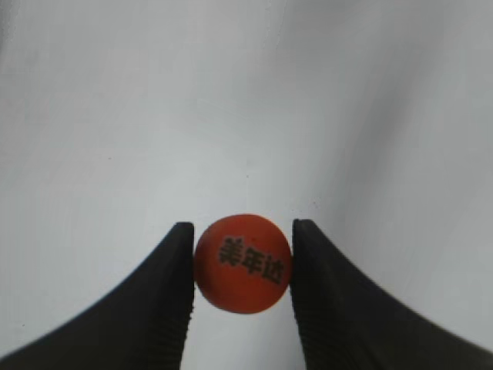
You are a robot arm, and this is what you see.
Query: How distant is the cap at 243,263 from the gripper fingertips? Reply in plain English.
Result: 0.017m in a straight line.
